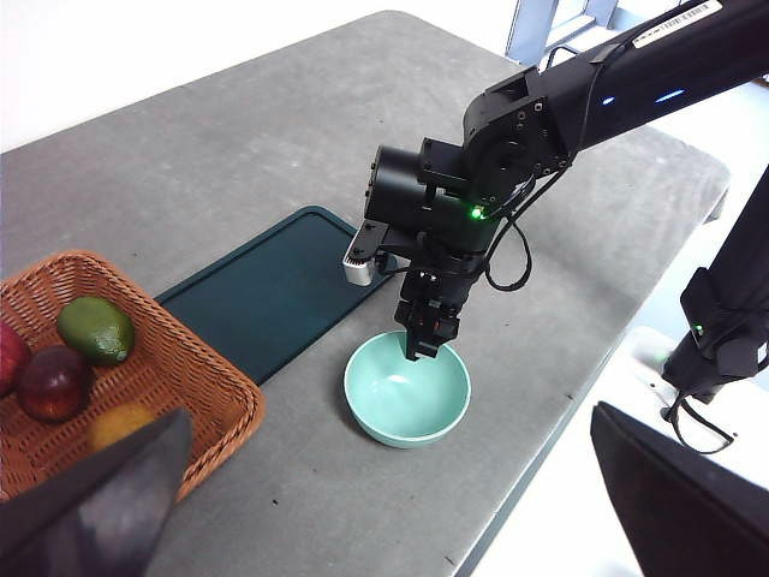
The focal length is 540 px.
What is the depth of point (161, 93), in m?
0.890
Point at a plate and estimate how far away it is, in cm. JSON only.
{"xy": [278, 290], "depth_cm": 64.2}
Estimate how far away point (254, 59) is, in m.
0.996
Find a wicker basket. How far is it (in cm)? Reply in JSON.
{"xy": [206, 374], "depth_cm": 50.3}
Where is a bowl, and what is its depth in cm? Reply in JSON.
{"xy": [407, 390], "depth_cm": 56.3}
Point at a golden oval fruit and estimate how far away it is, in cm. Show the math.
Position in the image: (96, 331)
Edge pixels: (66, 305), (128, 353)
Size in the image = sqrt((128 - 66)**2 + (353 - 305)**2) = 78 px
Physical size ~ 7.4 cm
Distance = focal length * physical size / size in the image = 540 * 7.4 / 78 = 51.2 cm
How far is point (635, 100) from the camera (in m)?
0.344
